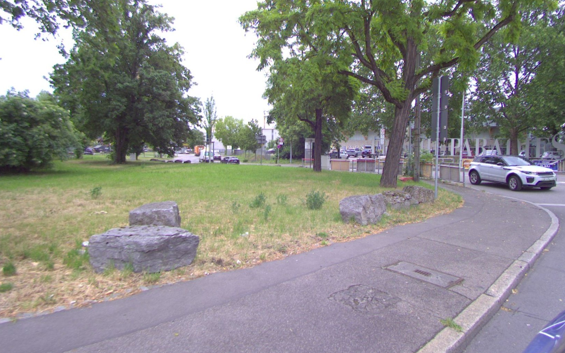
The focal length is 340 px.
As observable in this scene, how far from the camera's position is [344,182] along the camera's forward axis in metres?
15.4

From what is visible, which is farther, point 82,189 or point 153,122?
point 153,122

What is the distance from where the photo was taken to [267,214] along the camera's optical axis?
6971mm

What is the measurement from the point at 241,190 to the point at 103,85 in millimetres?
18989

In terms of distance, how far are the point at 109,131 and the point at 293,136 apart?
25216 millimetres

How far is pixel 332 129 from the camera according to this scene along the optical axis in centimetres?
5775

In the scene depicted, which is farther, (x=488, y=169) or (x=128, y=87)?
(x=128, y=87)

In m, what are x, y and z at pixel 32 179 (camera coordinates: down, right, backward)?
(0.10, -10.50, -14.17)

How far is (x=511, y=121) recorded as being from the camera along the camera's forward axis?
3172 cm

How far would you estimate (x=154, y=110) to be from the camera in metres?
28.4

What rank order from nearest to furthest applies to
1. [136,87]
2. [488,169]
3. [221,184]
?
[221,184]
[488,169]
[136,87]

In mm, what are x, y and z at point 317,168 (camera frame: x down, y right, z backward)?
(-488, 2350, -22949)

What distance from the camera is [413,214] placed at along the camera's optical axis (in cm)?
821

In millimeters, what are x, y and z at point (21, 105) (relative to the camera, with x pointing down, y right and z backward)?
(-3367, -12894, -16564)

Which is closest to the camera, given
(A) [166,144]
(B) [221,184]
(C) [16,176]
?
(B) [221,184]

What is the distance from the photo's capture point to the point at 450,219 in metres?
8.01

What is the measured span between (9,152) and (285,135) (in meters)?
36.3

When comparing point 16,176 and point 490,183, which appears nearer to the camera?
point 16,176

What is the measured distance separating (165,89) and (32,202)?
25102 millimetres

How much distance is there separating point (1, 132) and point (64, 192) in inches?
361

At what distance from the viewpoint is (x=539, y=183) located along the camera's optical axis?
16.0 m

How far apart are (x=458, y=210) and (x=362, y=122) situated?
31.4 meters

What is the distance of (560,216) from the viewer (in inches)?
356
